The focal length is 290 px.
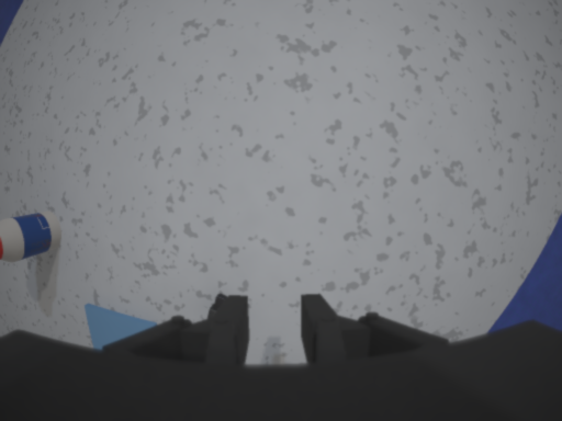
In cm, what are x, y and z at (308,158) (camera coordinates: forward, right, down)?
(20.3, 2.0, -3.7)

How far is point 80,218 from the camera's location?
0.24 metres

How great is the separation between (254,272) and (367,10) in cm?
22.7

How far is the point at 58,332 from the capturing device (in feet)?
0.87

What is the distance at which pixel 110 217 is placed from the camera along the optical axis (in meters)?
0.23

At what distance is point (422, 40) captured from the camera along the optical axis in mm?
180

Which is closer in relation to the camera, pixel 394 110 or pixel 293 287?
pixel 394 110

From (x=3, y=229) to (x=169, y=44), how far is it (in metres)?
0.22

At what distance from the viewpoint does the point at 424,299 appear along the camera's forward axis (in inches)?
8.07

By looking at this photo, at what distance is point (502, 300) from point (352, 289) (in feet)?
0.47

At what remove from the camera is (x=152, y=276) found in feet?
0.76

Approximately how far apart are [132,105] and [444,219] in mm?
271

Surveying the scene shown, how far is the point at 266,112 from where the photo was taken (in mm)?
203

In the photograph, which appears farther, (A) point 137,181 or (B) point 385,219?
(A) point 137,181

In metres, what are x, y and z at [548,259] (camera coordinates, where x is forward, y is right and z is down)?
(0.794, 1.072, 0.196)

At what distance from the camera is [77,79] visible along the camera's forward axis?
0.22 metres
